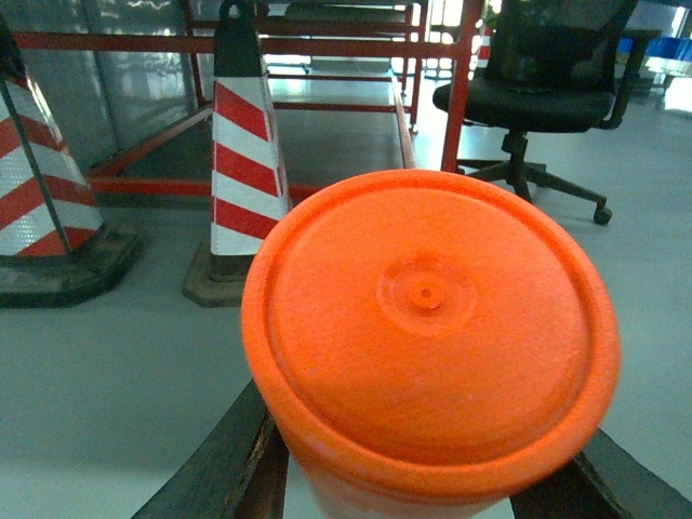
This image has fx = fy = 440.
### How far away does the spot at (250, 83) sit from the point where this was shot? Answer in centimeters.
About 95.1 centimeters

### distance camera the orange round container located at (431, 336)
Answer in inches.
About 2.4 inches

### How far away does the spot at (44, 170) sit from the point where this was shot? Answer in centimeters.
About 101.2 centimeters

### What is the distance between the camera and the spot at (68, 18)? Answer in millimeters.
About 1529 millimeters

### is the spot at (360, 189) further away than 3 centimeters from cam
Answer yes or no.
Yes

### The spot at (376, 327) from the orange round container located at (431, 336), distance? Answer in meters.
About 0.008 meters

